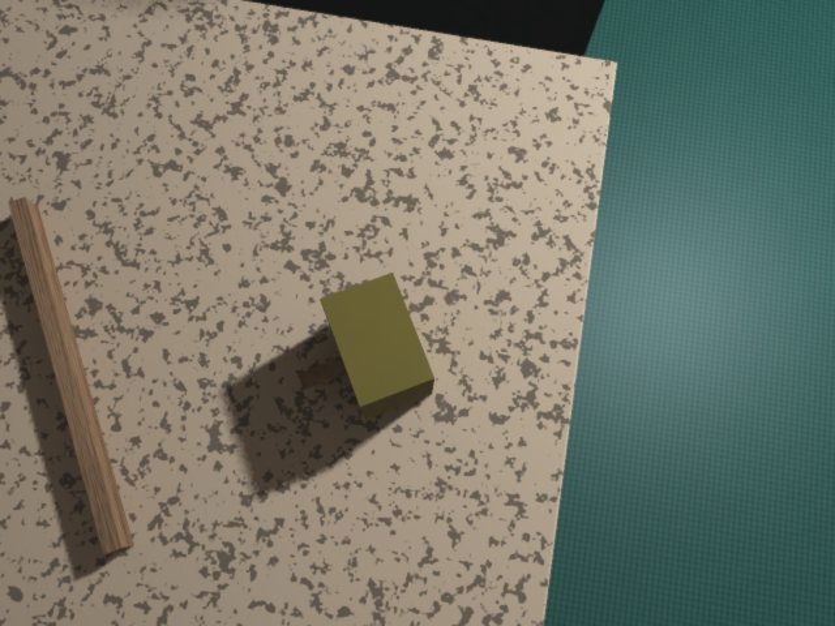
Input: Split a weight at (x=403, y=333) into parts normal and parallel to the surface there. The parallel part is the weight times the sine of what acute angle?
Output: roughly 0°
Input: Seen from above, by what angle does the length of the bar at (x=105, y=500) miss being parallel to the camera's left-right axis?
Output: roughly 68°
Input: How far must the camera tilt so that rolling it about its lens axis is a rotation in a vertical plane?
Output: roughly 75°
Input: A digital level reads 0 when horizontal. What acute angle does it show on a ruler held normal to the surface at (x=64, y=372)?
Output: roughly 89°
